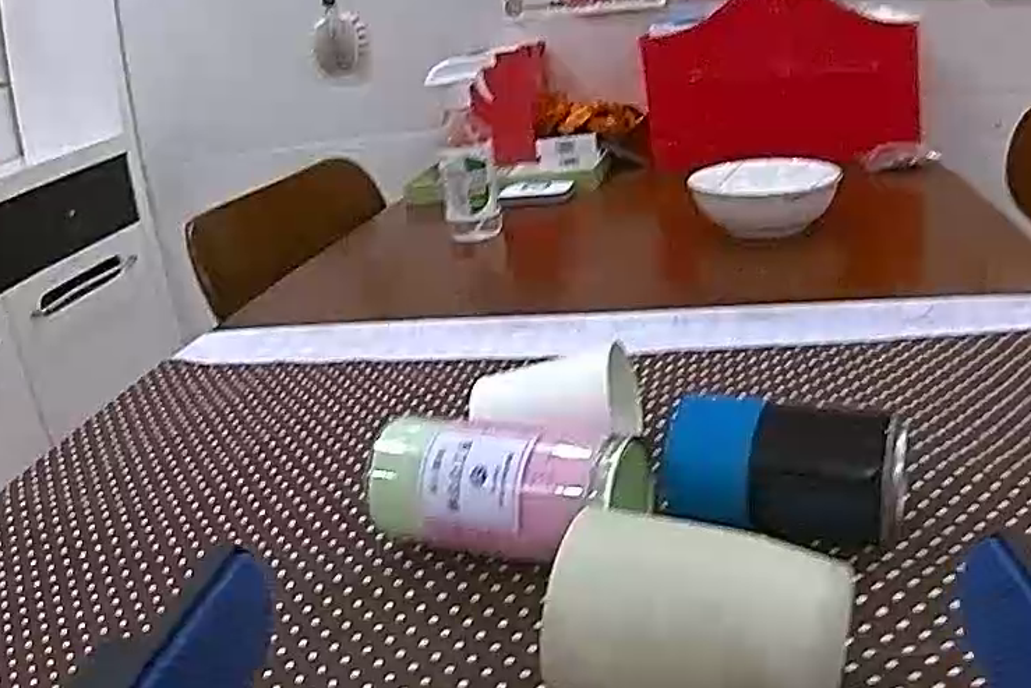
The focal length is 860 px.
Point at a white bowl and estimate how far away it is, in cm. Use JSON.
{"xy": [766, 197], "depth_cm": 86.6}
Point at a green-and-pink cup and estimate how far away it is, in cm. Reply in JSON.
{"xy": [501, 487], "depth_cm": 38.9}
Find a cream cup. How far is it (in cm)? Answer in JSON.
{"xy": [695, 637], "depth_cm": 28.0}
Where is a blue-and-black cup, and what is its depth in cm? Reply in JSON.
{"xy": [779, 475], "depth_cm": 38.9}
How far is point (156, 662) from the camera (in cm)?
8.0
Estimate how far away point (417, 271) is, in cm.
91.4
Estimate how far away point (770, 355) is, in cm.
62.4
